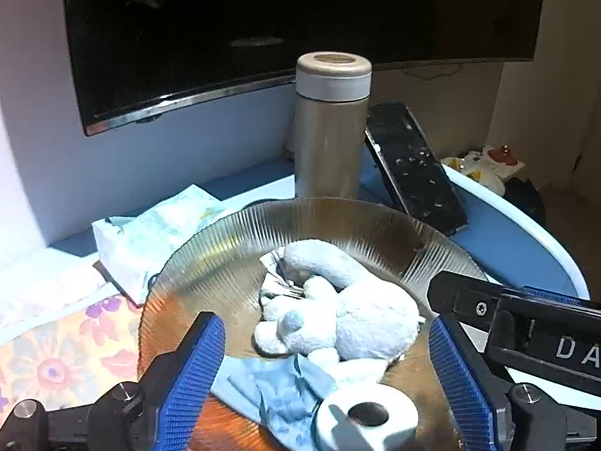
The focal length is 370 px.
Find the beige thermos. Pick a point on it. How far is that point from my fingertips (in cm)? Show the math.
Where the fingertips would meet: at (323, 318), depth ≈ 13.1 cm
Beige thermos: at (332, 127), depth ≈ 33.0 cm
Forward = object depth - fingertip depth = 33.0 - 13.1 = 19.9 cm
Right of the fingertips ≈ 0.8 cm
Down from the fingertips ≈ -12.1 cm
Total distance = √(forward² + right² + down²) = √(19.9² + 0.8² + (-12.1)²) = 23.3 cm
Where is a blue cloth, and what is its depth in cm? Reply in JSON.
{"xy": [267, 391], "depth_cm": 24.5}
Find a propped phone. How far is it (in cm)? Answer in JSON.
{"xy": [415, 169], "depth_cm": 38.2}
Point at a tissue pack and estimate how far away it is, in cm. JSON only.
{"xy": [146, 234], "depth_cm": 31.2}
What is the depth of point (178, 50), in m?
0.287
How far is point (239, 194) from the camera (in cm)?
49.1
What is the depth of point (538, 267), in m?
0.343
